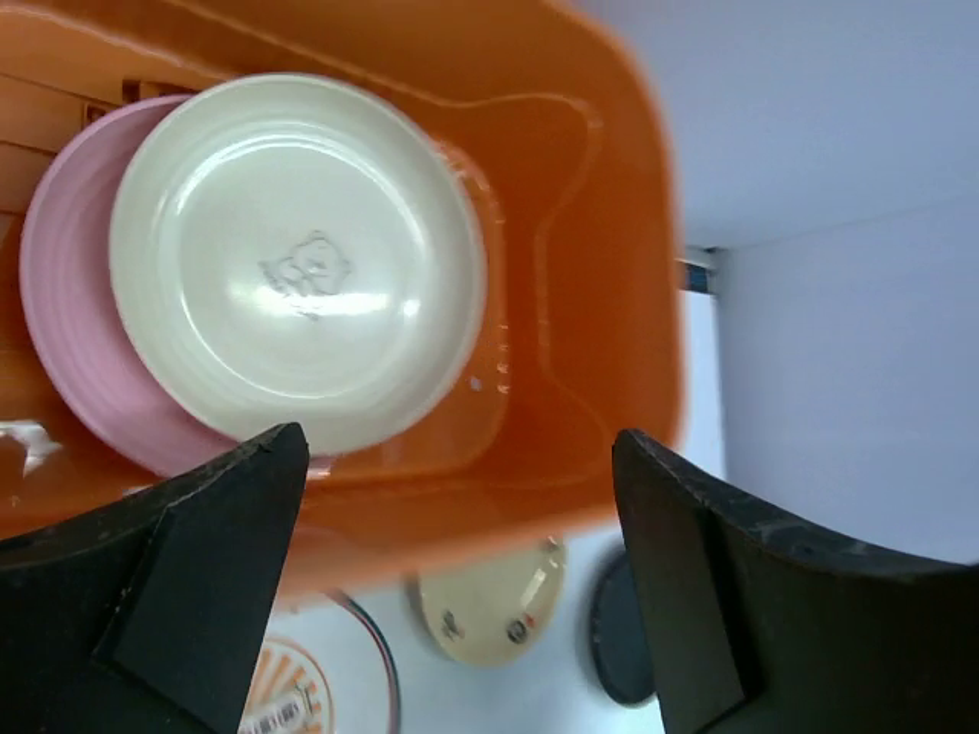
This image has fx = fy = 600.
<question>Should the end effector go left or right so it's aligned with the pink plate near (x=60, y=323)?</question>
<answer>Left.</answer>
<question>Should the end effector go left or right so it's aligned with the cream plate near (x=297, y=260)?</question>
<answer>Left.</answer>
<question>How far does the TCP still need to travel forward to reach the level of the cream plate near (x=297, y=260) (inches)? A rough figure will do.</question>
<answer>6 in.</answer>
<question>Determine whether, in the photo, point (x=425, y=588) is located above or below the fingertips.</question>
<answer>Below.</answer>
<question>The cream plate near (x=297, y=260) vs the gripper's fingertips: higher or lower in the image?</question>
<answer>Higher.</answer>
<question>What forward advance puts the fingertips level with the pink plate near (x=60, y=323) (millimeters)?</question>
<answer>91 mm.</answer>
